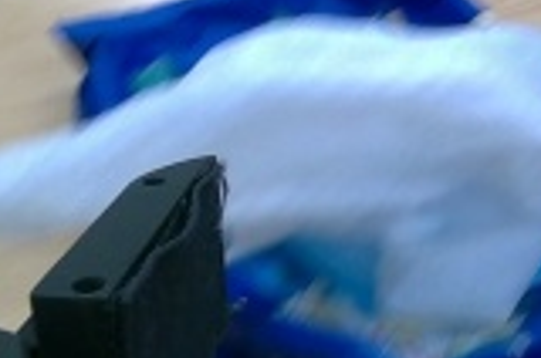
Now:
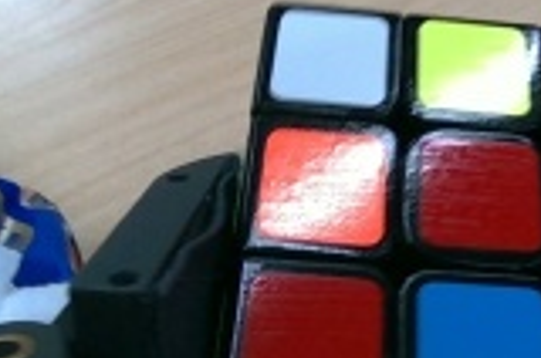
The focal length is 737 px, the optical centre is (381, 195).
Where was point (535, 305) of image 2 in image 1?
out of view
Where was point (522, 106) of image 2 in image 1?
out of view
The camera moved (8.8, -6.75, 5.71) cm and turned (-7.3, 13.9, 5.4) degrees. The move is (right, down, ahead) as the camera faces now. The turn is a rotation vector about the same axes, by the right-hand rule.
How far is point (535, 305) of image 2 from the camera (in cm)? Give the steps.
In image 1: out of view, so can't triangulate
Estimated depth ≈ 8.1 cm
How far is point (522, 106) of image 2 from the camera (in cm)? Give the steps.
In image 1: out of view, so can't triangulate
Estimated depth ≈ 9.3 cm
